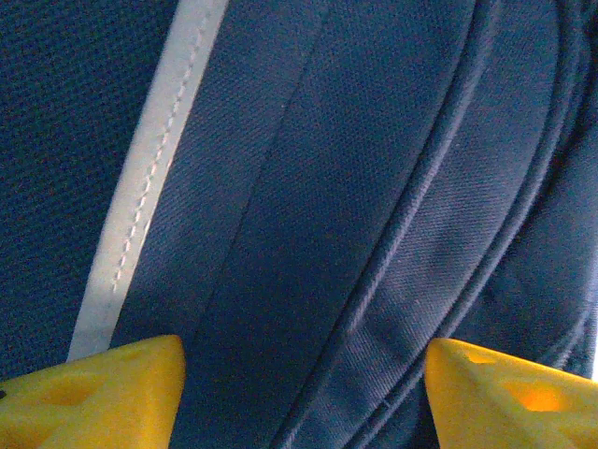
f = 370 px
[request] How far off is point (378, 83) from whoever took this picture?
[reply] Close to 8.7 cm.
[request] In the actual world, point (378, 83) is how far from point (374, 213)?
[reply] Around 3.1 cm, point to point.
[request] does the camera sit more than 7 cm from point (318, 393)
[reply] Yes.
[request] Estimate how far from the lens point (466, 379) is.
[reply] It's roughly 7.1 cm from the lens.
[request] distance from point (343, 161) to point (318, 393)?
[reply] approx 6.4 cm
